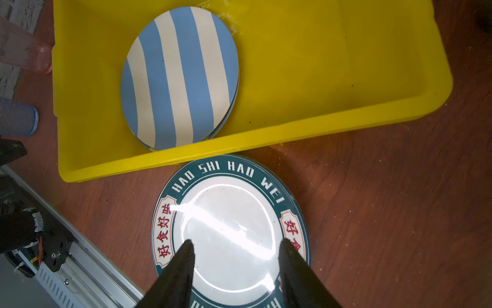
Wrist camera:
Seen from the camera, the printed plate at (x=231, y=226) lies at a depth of 228mm.
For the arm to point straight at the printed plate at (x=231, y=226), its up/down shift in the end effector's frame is 99mm down.
